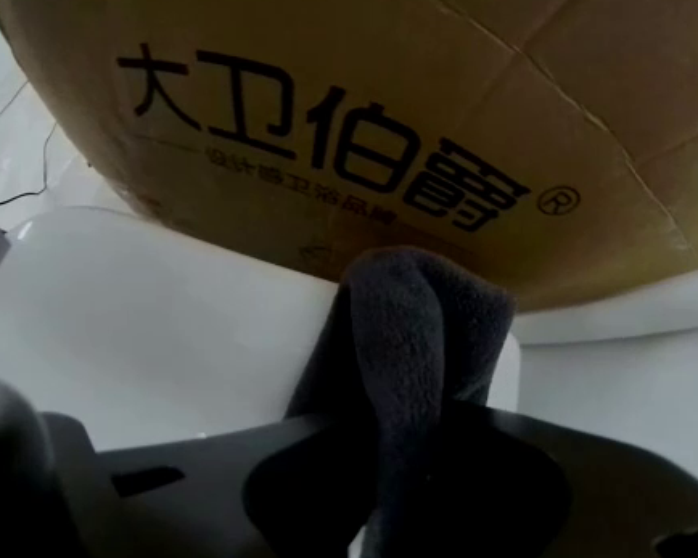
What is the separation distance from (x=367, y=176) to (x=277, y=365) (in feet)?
0.49

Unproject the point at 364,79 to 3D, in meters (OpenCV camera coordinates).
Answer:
(0.003, -0.110, 0.114)

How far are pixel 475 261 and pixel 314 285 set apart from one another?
0.655 ft

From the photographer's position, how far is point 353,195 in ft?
0.69

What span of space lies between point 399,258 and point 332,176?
0.12 metres

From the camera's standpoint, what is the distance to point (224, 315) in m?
0.12

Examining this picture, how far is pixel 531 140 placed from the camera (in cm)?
10.7

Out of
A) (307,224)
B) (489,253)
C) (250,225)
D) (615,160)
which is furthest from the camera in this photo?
(250,225)

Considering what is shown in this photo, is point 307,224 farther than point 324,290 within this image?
Yes

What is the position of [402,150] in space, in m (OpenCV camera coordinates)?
(0.034, -0.088, 0.152)

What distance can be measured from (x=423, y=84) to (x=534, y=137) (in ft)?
0.23

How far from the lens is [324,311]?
0.12m

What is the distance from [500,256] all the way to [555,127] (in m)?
0.15

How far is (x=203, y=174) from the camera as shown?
23.6 centimetres

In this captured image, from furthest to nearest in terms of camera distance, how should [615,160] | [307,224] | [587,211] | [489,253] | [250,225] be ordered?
[250,225]
[307,224]
[489,253]
[587,211]
[615,160]

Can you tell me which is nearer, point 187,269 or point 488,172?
point 187,269

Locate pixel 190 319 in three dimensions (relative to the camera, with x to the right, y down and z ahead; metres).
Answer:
(-0.079, 0.019, 0.115)

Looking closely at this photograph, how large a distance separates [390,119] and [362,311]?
0.12 meters

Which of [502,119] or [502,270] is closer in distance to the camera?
[502,119]

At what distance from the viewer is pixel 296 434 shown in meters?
0.07

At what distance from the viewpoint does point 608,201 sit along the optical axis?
0.11 metres

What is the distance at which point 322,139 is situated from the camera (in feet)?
0.53

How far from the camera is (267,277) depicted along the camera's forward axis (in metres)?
0.12
